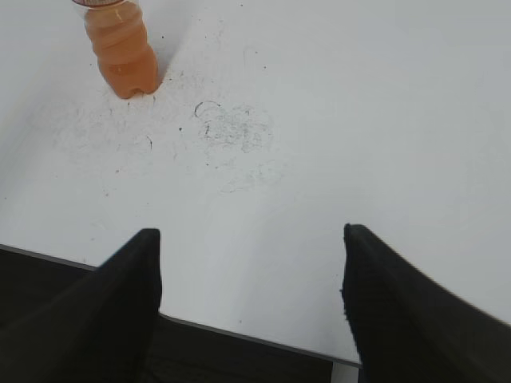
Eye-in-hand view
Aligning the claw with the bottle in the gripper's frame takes 11.1 centimeters to the left and 5.3 centimeters up.
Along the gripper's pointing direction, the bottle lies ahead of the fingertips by 25.7 centimeters.
